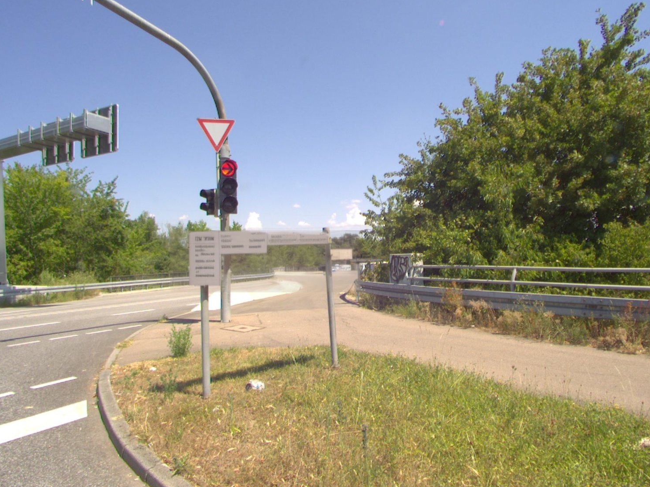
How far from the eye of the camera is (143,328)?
945 cm

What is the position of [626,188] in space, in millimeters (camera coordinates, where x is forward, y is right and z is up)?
(8277, 5937, 1038)

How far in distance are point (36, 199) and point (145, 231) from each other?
36.2 ft

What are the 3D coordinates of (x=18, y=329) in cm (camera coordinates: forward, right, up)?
(1039, -718, -195)

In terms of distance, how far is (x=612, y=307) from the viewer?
6.14 metres

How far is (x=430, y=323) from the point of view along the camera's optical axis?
8.27m

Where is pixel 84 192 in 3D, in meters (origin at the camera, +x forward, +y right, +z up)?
(31.43, -17.00, 3.46)

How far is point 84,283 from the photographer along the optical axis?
25852 mm

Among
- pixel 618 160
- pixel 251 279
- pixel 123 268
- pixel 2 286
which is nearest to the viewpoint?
pixel 251 279

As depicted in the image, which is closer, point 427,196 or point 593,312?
point 593,312

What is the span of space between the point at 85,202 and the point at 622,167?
32730 millimetres

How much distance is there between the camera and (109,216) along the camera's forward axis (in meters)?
33.7

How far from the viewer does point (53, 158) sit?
22.4m

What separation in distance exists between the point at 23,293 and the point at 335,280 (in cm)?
2536

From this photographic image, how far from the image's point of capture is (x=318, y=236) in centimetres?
499

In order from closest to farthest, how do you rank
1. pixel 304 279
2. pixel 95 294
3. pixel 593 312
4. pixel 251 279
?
pixel 251 279, pixel 304 279, pixel 593 312, pixel 95 294

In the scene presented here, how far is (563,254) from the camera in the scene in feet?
26.9

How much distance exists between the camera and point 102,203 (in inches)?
1287

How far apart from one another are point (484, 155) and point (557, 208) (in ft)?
9.19

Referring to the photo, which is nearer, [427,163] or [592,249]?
[592,249]

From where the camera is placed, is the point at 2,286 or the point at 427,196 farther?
the point at 2,286

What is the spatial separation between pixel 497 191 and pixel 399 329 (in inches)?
126

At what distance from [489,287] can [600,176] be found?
3523mm
